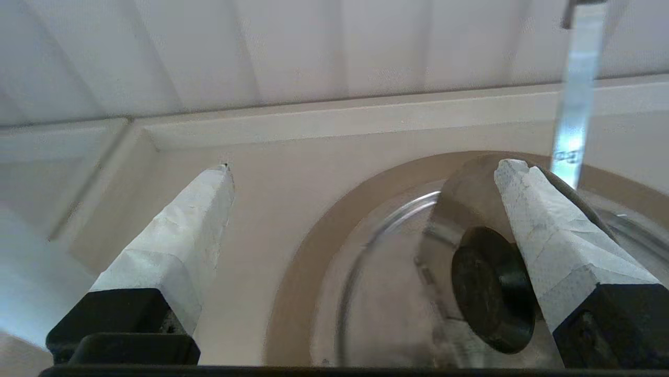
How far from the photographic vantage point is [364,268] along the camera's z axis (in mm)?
226

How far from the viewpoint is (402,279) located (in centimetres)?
22.1

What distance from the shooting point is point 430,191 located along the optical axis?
26.2 cm

